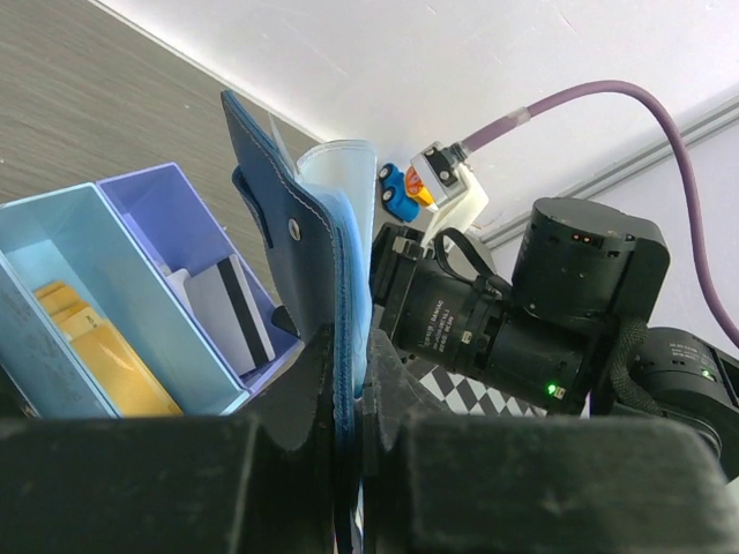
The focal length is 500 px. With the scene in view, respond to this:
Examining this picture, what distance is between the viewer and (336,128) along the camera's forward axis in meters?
0.716

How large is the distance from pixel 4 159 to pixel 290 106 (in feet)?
1.260

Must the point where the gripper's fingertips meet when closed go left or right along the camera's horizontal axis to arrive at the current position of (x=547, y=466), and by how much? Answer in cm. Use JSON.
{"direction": "right", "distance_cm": 1.9}

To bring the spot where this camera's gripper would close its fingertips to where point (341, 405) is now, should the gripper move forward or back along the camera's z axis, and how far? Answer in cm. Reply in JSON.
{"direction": "back", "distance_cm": 5.2}

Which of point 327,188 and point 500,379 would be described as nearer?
point 327,188

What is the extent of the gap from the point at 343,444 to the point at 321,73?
0.616 m

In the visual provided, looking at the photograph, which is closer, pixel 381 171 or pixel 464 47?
pixel 464 47

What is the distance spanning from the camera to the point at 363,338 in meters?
0.114

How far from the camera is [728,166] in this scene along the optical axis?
0.797 m

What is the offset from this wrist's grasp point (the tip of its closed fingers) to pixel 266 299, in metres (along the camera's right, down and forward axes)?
(-0.073, -0.001, 0.234)

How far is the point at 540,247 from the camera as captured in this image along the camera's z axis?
25.7cm

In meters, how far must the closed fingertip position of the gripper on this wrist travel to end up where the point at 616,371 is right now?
0.176

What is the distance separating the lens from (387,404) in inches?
3.47

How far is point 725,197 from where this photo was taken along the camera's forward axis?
0.787 meters

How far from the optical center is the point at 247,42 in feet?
1.899

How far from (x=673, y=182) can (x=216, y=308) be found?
805mm

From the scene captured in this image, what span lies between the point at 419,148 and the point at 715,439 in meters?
0.614

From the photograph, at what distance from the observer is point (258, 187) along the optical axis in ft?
0.492

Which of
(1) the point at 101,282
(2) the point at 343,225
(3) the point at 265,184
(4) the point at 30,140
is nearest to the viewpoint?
(2) the point at 343,225

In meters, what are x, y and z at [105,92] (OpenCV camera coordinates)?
(-0.240, -0.167, 0.444)

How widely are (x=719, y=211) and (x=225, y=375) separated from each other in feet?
2.665

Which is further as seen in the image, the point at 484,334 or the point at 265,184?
the point at 484,334

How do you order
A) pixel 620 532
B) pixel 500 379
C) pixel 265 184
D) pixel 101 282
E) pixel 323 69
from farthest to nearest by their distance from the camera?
1. pixel 323 69
2. pixel 101 282
3. pixel 500 379
4. pixel 265 184
5. pixel 620 532

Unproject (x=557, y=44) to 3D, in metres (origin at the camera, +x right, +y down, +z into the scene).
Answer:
(0.247, -0.307, 0.660)

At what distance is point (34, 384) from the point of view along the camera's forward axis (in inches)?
10.94

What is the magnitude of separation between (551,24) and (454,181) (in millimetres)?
448

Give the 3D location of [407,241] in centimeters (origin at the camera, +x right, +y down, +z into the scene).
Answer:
(2.2, -2.1, 30.0)
